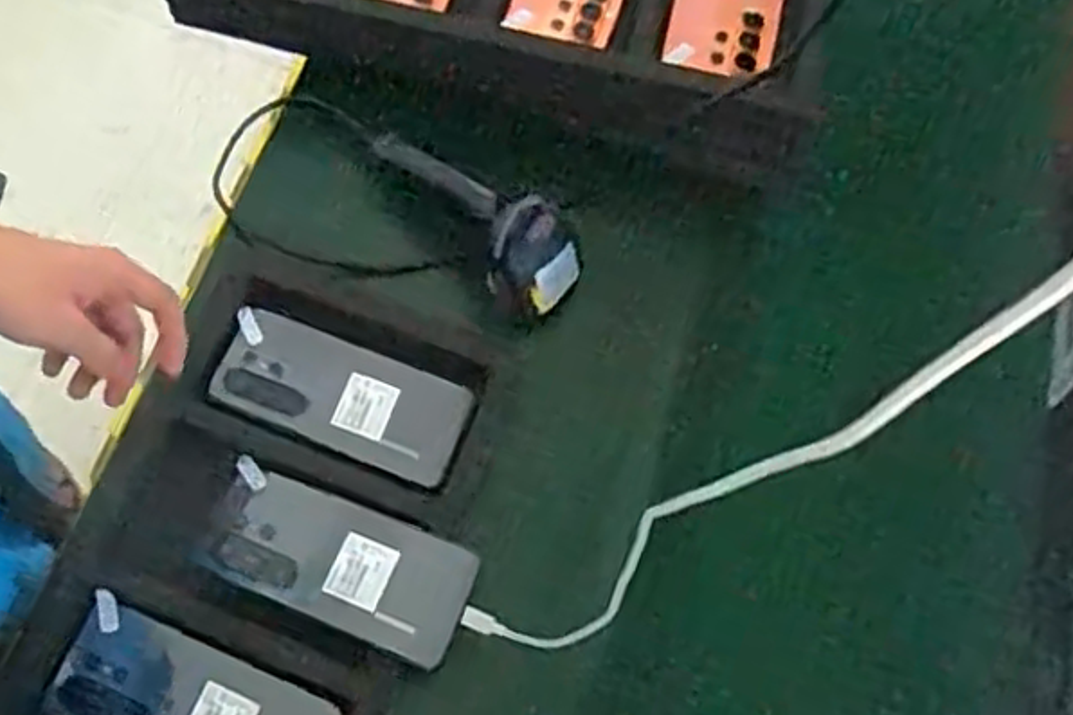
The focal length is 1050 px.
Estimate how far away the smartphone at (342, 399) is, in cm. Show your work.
Opposite edges: (224, 353), (459, 444)
Physical span parallel to the image plane ≈ 17.3 cm
Apparent span = √((459 - 224)² + (444 - 353)²) = 252 px
Distance = focal length · physical span / apparent span = 1050 · 17.3 / 252 = 72.1 cm
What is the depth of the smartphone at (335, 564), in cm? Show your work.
Opposite edges: (213, 505), (462, 618)
Physical span parallel to the image plane ≈ 17.2 cm
Apparent span = √((462 - 213)² + (618 - 505)²) = 273 px
Distance = focal length · physical span / apparent span = 1050 · 17.2 / 273 = 66.2 cm
